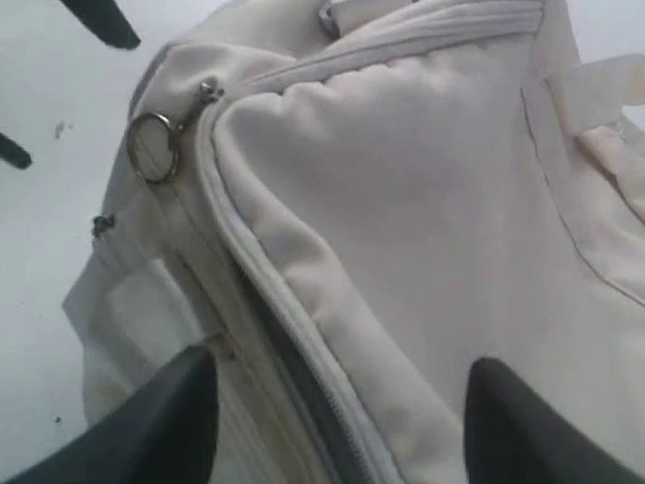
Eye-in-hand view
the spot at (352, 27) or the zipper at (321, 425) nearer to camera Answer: The zipper at (321, 425).
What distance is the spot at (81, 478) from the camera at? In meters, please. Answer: 0.074 metres.
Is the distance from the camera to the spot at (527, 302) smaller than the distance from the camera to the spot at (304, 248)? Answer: No.
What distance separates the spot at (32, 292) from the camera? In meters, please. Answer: 0.391 metres.
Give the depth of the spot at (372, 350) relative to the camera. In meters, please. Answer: 0.189 metres.
